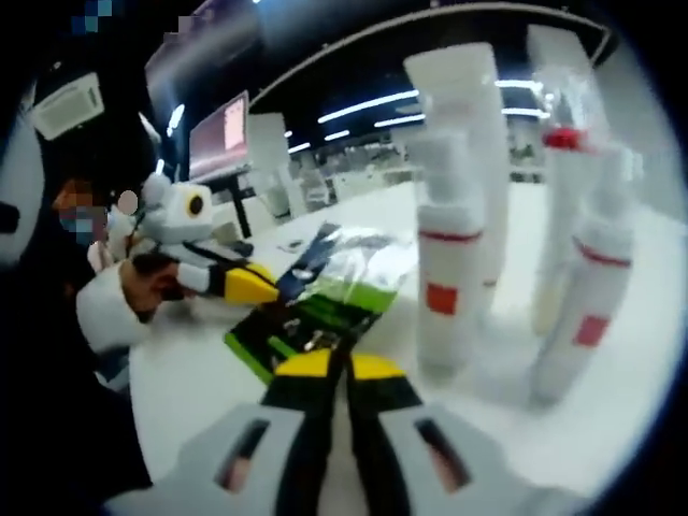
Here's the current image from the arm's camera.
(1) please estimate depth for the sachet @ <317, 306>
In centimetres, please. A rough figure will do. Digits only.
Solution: 17
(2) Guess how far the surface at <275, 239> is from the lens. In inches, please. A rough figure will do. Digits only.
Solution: 18
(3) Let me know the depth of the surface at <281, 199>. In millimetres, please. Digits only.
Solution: 4441
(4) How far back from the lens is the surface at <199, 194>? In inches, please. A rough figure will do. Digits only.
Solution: 8
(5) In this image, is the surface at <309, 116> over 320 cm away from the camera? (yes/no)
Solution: yes
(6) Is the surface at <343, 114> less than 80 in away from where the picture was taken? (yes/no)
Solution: no
